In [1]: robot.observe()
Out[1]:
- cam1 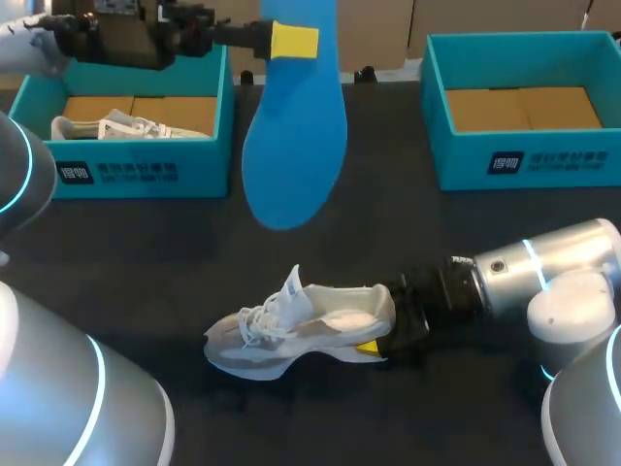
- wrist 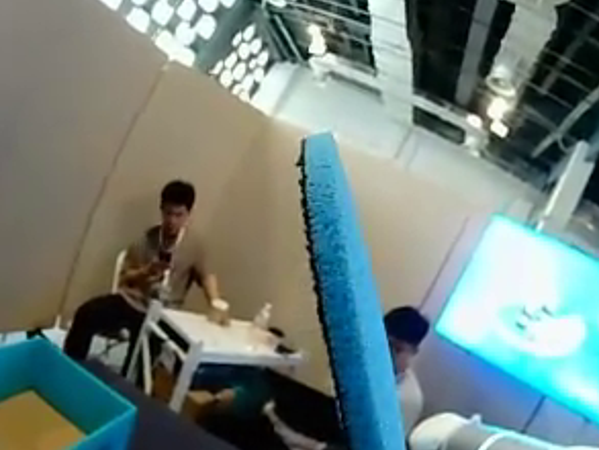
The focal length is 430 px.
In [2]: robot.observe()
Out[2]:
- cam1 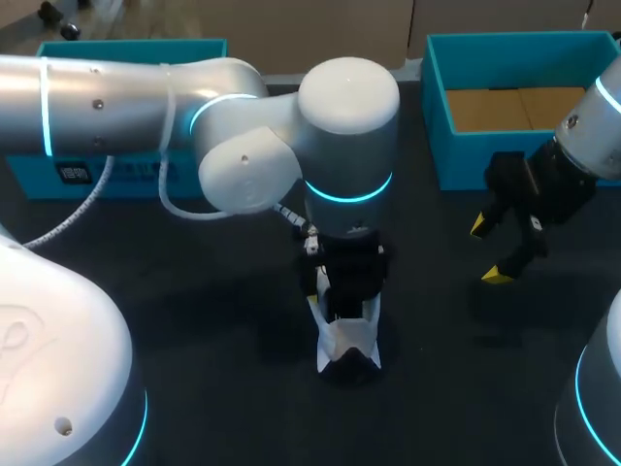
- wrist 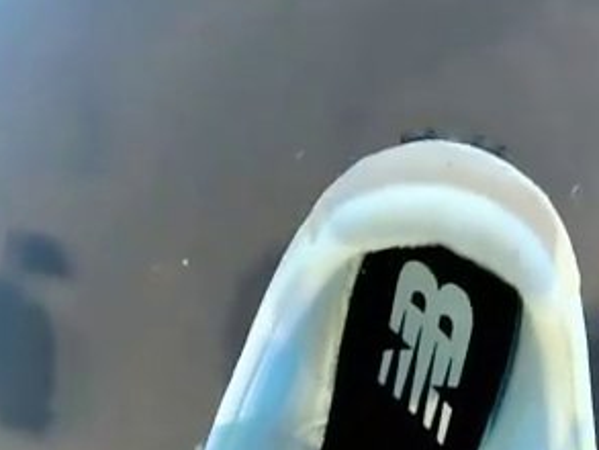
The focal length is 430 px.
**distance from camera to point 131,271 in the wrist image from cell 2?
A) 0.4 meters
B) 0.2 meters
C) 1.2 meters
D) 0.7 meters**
B) 0.2 meters

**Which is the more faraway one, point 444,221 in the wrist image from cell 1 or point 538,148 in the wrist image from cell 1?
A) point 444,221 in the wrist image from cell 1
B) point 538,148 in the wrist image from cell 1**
B) point 538,148 in the wrist image from cell 1

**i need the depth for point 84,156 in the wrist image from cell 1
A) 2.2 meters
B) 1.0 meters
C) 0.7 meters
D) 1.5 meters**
A) 2.2 meters

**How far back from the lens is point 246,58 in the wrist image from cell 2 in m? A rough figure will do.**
0.2 meters.

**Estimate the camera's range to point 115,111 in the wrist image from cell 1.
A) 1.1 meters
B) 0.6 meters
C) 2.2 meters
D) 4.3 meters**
C) 2.2 meters

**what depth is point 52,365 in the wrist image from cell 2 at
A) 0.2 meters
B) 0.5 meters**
A) 0.2 meters

